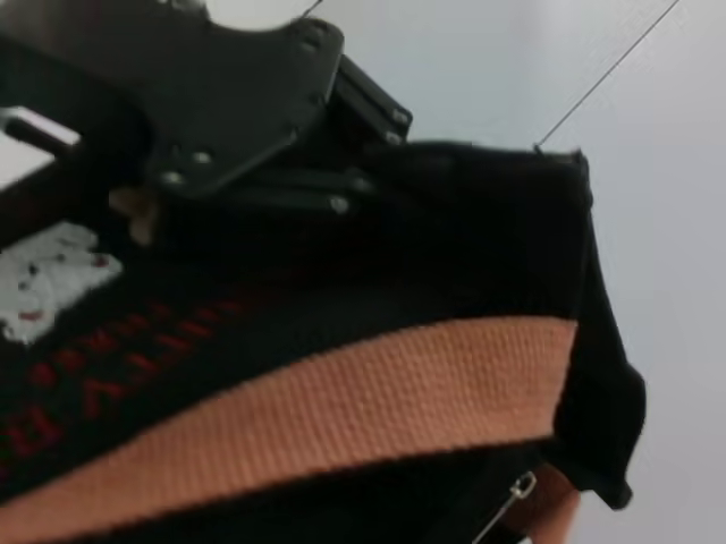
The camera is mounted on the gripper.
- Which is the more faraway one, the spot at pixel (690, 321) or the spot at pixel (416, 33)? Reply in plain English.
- the spot at pixel (416, 33)
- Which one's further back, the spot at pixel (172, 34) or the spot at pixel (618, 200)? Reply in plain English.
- The spot at pixel (618, 200).
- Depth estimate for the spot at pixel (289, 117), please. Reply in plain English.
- 17.0cm.
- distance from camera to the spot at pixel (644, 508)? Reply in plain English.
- About 49.8cm.
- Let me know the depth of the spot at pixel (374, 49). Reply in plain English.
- It's about 80.4cm away.
